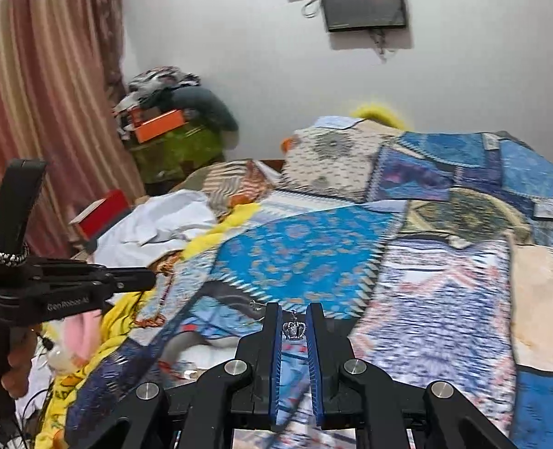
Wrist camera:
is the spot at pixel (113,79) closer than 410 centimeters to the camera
Yes
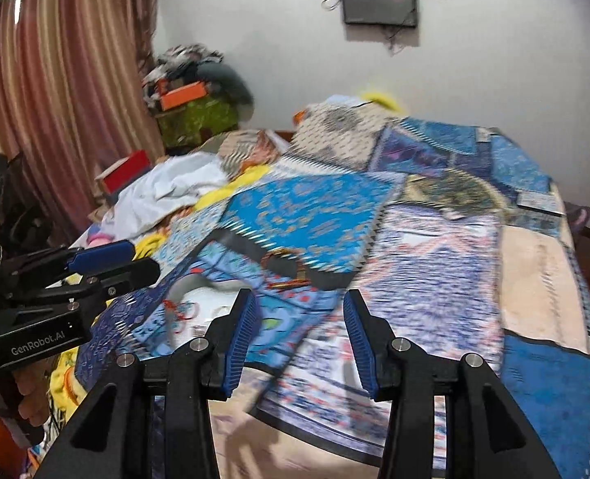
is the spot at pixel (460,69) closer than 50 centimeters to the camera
No
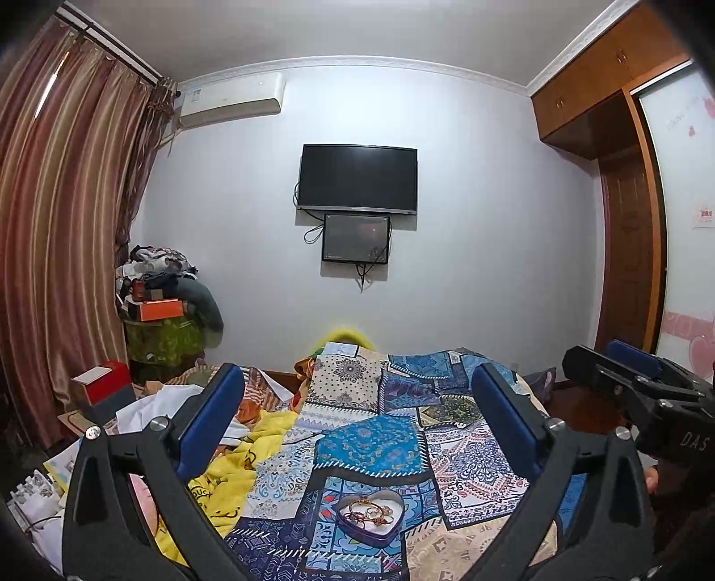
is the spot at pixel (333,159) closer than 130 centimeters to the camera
No
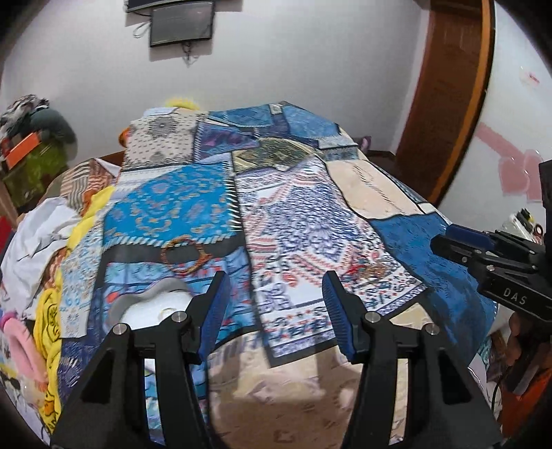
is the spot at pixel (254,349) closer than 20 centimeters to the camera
Yes
